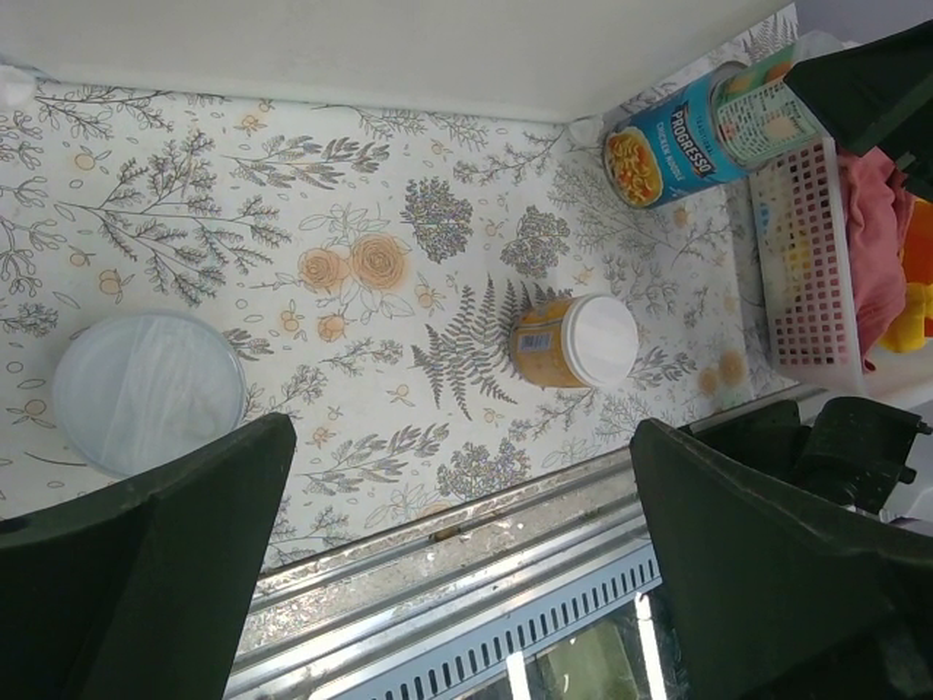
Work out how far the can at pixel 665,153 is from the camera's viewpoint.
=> Close to 447 millimetres.
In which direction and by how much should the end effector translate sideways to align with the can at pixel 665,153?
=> Close to 160 millimetres to the right.
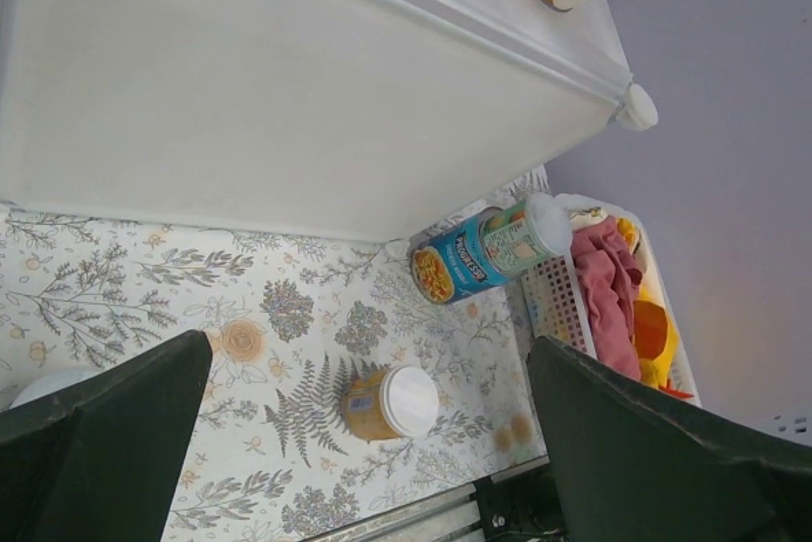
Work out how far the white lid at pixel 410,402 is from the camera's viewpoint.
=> Close to 486 millimetres.
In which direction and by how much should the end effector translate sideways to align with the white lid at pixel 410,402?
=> Close to 36 millimetres to the right.
